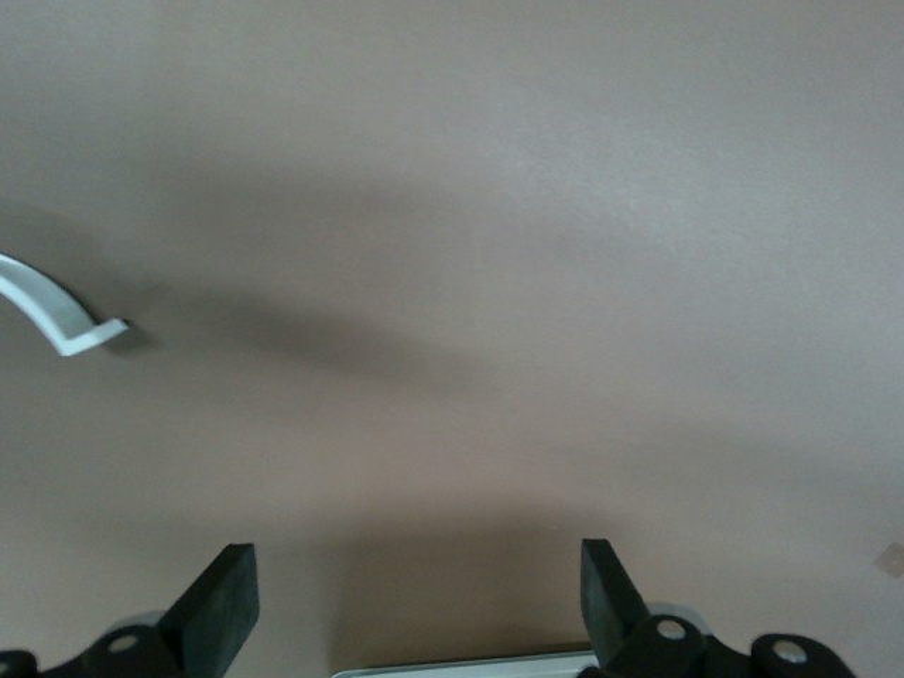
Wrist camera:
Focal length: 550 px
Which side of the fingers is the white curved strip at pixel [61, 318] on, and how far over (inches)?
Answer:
8.2 in left
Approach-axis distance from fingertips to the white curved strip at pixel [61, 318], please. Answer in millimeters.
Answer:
Around 143 mm
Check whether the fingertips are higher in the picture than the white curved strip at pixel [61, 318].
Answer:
No
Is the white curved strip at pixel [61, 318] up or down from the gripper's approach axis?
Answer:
Up
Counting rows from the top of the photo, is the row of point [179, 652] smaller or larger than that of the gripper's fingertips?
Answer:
Larger
